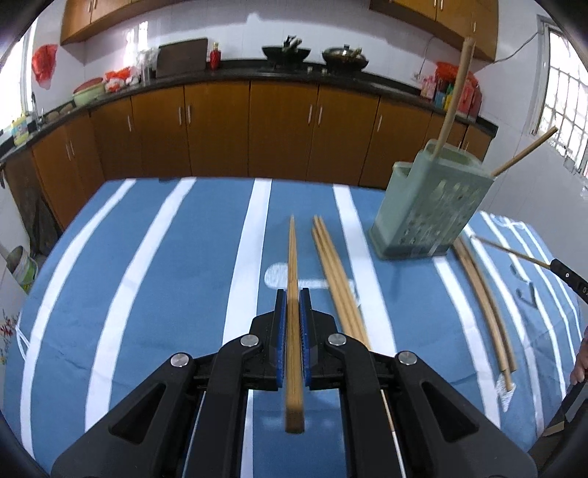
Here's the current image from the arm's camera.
Estimate depth: the spot at column 116, row 117.
Options: 443mm | 205mm | 2063mm | 956mm
Answer: 956mm
By what amount is the spot at column 287, row 50 deeper than the spot at column 339, row 285?
Options: 1620mm | 751mm | 3492mm | 7529mm
Answer: 751mm
Depth estimate for the spot at column 343, row 68, please.
Options: 1156mm | 803mm
Answer: 1156mm
What depth does the camera see the spot at column 405, row 301 at?
Options: 226mm | 316mm
Answer: 226mm
